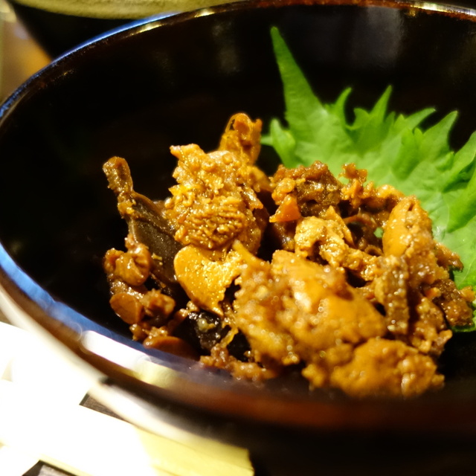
> How long would the food portion in bowl seen at (285, 271) be if I held it up to a ruler?
70mm
> Say the depth of the food portion in bowl seen at (285, 271).
131mm
